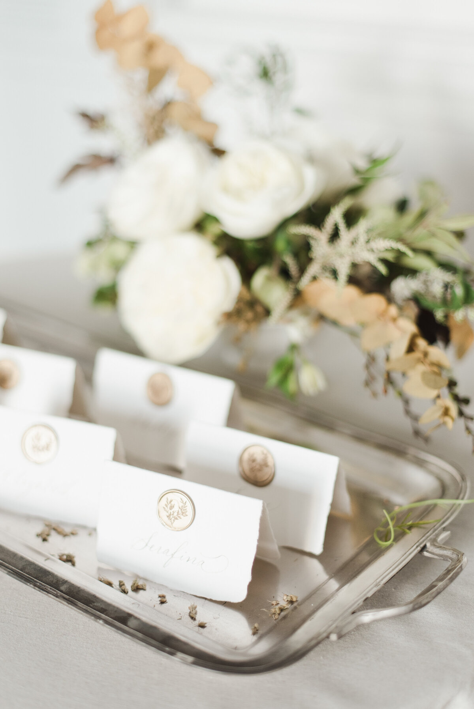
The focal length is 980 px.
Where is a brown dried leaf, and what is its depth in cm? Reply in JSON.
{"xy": [89, 165], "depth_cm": 75.2}
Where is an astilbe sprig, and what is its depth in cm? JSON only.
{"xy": [344, 247], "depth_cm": 62.7}
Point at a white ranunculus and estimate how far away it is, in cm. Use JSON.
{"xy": [176, 295], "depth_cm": 68.5}
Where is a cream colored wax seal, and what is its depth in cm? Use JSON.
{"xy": [257, 465], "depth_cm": 57.0}
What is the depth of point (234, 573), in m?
0.518
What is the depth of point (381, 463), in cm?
63.9
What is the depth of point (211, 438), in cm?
57.9
